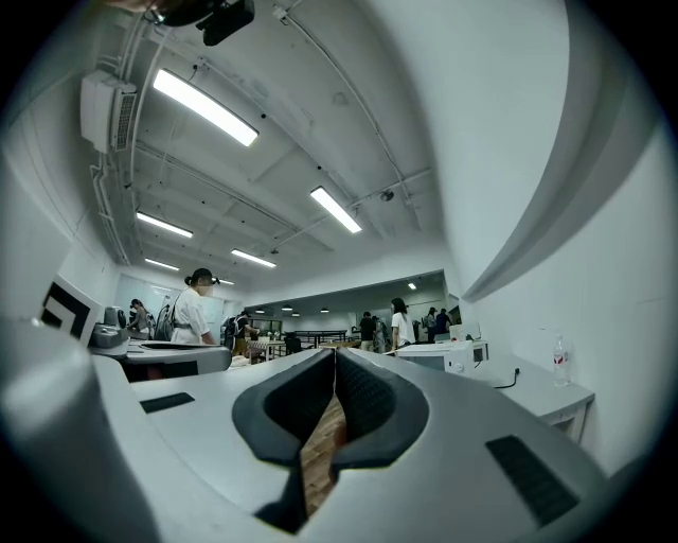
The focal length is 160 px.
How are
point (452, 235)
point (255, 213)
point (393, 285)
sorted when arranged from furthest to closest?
point (393, 285), point (255, 213), point (452, 235)

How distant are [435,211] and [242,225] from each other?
430.1 cm

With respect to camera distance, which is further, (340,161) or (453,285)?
(453,285)

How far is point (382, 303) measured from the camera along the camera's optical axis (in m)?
5.12

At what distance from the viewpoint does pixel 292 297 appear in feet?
16.59

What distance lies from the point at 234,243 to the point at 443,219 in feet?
17.32

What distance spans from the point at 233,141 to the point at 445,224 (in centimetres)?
335.1

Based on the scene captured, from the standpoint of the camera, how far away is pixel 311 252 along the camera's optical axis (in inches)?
195.77

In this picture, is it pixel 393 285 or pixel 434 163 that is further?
pixel 393 285

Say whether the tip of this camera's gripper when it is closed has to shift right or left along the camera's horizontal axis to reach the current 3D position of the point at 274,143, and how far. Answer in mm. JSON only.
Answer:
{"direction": "left", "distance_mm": 811}

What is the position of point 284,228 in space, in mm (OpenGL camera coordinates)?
(-1307, 995, -3824)

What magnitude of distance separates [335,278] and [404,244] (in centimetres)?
196.1

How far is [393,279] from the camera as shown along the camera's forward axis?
3.40m

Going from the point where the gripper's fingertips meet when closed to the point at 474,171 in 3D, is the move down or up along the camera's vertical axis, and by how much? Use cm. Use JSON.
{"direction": "up", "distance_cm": 65.0}

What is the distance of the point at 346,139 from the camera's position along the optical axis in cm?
170.5

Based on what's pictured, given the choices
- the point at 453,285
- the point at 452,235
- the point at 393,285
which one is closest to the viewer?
the point at 452,235

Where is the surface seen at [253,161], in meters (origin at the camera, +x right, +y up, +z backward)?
(-1.220, 1.566, -1.945)

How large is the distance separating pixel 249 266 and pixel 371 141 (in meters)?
6.13

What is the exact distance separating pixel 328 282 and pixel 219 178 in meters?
3.42

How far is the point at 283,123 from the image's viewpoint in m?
1.34

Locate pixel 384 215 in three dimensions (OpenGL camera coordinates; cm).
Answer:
(94.5, 106.1, -307.4)

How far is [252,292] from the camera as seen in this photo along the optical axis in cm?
669.3

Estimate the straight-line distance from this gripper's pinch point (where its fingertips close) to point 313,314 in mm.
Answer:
6109

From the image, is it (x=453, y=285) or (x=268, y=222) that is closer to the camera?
(x=453, y=285)

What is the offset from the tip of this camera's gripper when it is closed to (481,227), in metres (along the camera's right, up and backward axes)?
(1.050, 0.350, -0.804)

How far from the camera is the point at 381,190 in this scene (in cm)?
214.6

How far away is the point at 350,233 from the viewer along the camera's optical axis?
12.595 feet
